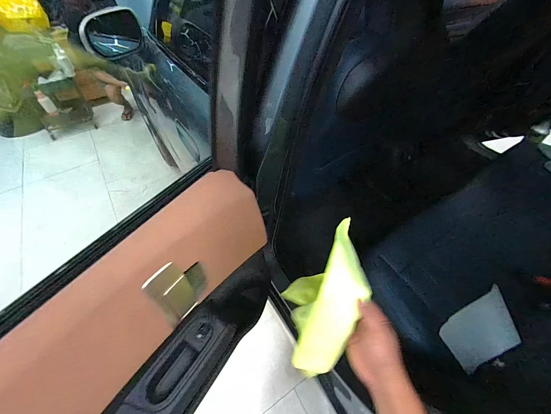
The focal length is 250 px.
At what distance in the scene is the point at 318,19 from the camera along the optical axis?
433 millimetres

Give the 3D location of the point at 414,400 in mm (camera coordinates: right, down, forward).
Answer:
(194, 271, 352)

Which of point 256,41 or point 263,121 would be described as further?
point 263,121

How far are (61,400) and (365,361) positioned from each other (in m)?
0.421

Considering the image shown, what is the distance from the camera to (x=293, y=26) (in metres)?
0.453

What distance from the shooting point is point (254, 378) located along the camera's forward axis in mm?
1201

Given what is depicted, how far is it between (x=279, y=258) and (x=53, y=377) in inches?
31.59

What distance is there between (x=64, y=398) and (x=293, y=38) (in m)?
0.647

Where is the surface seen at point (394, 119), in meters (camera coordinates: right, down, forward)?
(0.343, -0.252, 0.726)

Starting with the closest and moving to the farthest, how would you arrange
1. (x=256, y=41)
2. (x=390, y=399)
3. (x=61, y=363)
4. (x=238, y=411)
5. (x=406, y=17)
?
1. (x=61, y=363)
2. (x=390, y=399)
3. (x=256, y=41)
4. (x=406, y=17)
5. (x=238, y=411)

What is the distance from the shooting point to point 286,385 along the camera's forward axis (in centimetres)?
118.6

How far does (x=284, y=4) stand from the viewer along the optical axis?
44.6 centimetres

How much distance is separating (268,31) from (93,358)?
0.608 meters

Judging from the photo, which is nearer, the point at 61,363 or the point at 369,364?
the point at 61,363

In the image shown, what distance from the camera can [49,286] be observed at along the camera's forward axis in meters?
0.293

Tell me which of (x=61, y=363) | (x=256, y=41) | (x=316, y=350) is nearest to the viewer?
(x=61, y=363)

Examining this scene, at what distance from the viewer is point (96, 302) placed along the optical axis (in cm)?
31.8

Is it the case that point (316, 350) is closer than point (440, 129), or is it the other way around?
point (316, 350)

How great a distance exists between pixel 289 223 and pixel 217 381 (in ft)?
2.705

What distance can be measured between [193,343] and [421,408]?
0.400 m

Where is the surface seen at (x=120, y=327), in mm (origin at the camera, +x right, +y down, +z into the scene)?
(-211, 163, 343)

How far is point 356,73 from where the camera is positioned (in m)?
0.665

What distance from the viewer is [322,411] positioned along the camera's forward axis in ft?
3.487
